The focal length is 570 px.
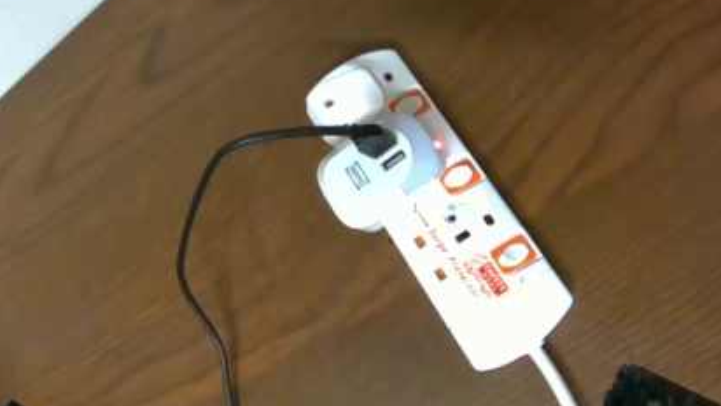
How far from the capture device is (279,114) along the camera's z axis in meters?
0.416

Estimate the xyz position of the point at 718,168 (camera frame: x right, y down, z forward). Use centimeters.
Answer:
(19.0, -1.8, 32.5)

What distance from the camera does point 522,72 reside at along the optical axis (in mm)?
367

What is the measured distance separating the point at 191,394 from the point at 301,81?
24.3cm

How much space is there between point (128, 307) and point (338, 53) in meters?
0.253

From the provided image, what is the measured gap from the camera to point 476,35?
1.246ft

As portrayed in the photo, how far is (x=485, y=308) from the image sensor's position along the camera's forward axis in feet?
1.063

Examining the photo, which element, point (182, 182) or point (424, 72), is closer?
point (424, 72)

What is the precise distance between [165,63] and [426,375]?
316mm

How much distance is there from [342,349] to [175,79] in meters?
0.252

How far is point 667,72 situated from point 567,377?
0.181 metres

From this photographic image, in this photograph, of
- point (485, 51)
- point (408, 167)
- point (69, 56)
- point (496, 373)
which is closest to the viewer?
point (408, 167)

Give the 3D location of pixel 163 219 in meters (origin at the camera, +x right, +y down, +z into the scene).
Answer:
(-0.155, 0.013, 0.432)

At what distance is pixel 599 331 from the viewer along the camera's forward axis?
329 mm

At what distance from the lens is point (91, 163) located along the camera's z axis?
1.523 ft

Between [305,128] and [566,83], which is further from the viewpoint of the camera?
[305,128]

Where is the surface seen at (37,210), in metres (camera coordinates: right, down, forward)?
(-0.287, 0.006, 0.476)

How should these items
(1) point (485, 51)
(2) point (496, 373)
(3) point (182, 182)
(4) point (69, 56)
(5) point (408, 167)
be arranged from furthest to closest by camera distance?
(4) point (69, 56) → (3) point (182, 182) → (1) point (485, 51) → (2) point (496, 373) → (5) point (408, 167)

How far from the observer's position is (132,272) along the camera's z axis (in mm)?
434

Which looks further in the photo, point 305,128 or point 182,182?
point 182,182

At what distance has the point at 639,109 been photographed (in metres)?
0.343

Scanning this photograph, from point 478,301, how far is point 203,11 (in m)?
0.312

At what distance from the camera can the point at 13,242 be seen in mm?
479
